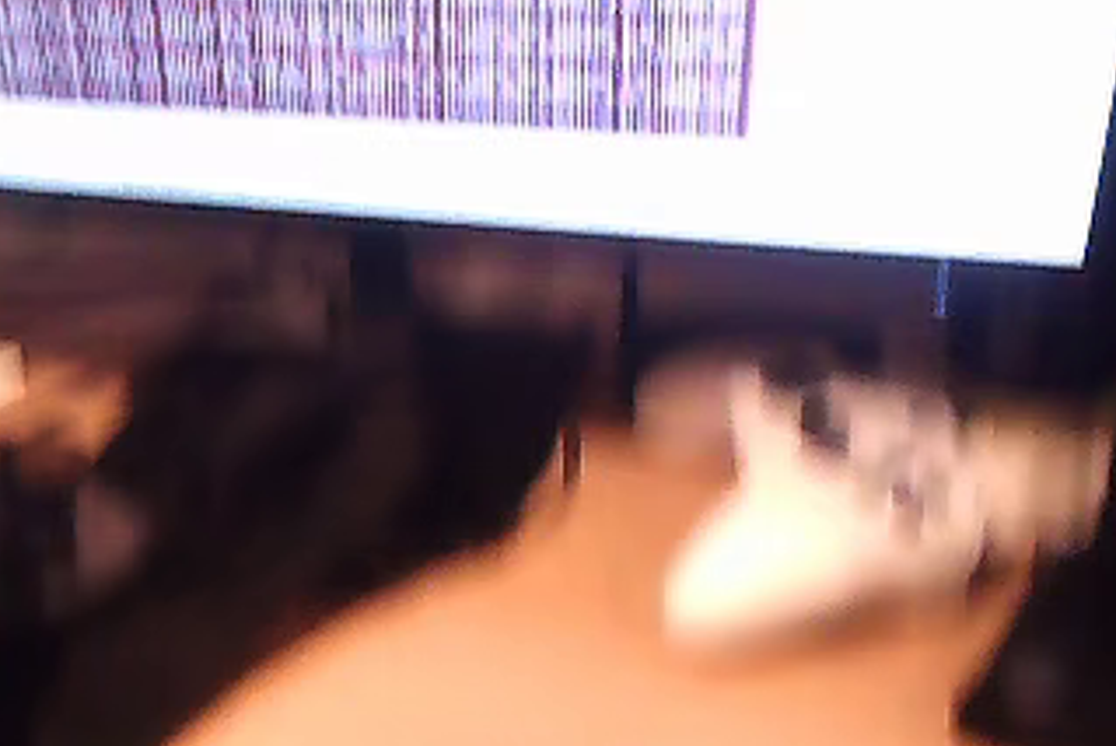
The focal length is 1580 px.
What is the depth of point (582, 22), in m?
0.49
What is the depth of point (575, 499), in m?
0.60
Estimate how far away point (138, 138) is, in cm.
57.2
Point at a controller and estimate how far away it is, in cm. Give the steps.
Location: (872, 499)
Edge pixels: (717, 505), (1108, 482)
Apparent span = √((1108 − 717)² + (505 − 482)²) = 392 px
True span ≈ 13.3 cm
Depth = focal length × true span / apparent span = 1580 × 13.3 / 392 = 53.6 cm
